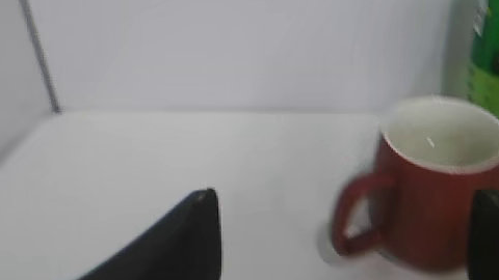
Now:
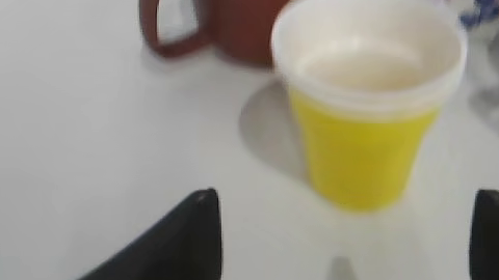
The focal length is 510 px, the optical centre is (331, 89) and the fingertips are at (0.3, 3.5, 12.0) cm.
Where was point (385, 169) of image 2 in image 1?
out of view
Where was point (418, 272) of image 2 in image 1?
out of view
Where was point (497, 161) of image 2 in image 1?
out of view
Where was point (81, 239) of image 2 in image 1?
out of view
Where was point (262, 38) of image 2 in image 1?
[434, 251]
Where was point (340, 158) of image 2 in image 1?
out of view
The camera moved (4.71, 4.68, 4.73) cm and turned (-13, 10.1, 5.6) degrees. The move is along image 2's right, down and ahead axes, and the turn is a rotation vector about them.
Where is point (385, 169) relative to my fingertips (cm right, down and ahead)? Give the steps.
Same point in image 1: out of view, so can't triangulate
Estimated depth ≈ 20.5 cm
Right of the camera = (x − centre x) × depth ÷ focal length = (385 − 331) × 20.5 ÷ 510 = 2.2 cm
Down from the camera = (y − centre y) × depth ÷ focal length = (169 − 89) × 20.5 ÷ 510 = 3.2 cm
Offset = (right, down, depth) − fingertips = (2.2, 3.2, 20.5) − (0.3, 3.5, 12.0) = (1.9, -0.3, 8.5) cm
Between the fingers? no
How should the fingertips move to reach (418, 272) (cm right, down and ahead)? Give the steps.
Same point in image 1: out of view, so can't triangulate
Estimated depth ≈ 20.9 cm
Right of the camera = (x − centre x) × depth ÷ focal length = (418 − 331) × 20.9 ÷ 510 = 3.6 cm
Down from the camera = (y − centre y) × depth ÷ focal length = (272 − 89) × 20.9 ÷ 510 = 7.5 cm
Offset = (right, down, depth) − fingertips = (3.6, 7.5, 20.9) − (0.3, 3.5, 12.0) = (3.3, 4.0, 8.9) cm
Between the fingers? no
